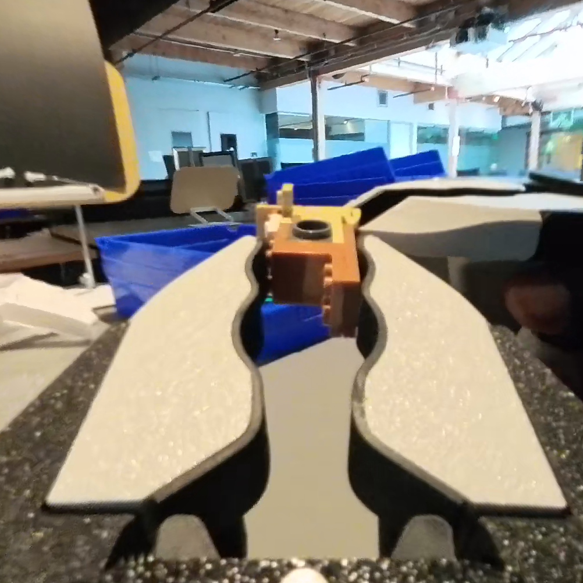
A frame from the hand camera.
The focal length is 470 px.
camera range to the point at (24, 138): 69.9 cm.
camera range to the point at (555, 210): 14.2 cm.
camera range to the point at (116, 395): 7.9 cm.
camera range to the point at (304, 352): 46.8 cm.
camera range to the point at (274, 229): 13.7 cm.
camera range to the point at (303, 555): 21.7 cm.
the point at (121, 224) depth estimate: 240.2 cm.
